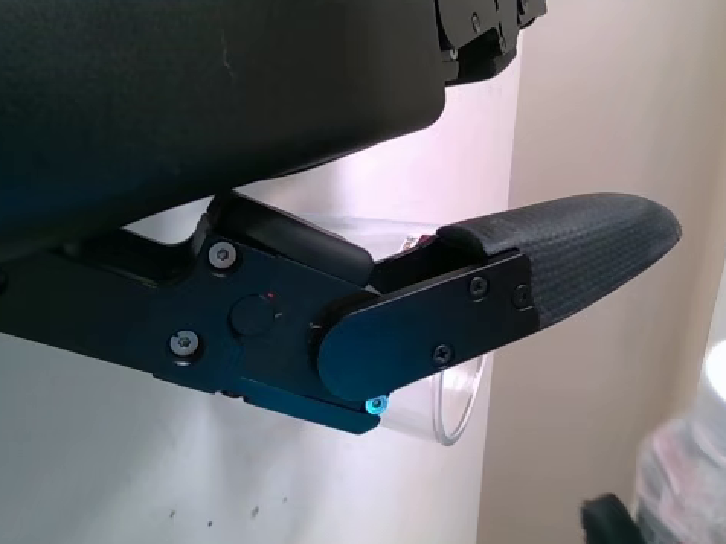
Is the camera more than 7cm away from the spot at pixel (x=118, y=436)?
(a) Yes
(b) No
a
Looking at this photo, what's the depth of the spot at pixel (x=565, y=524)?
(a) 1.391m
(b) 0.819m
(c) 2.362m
b
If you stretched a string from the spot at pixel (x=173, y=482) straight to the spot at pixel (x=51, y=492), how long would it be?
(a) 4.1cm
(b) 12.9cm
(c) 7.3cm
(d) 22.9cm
a
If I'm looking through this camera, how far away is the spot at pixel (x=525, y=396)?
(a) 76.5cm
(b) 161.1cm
a
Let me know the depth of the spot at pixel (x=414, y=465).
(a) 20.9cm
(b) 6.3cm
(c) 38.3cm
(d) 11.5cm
c
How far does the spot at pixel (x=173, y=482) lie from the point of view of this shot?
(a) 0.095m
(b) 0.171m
b
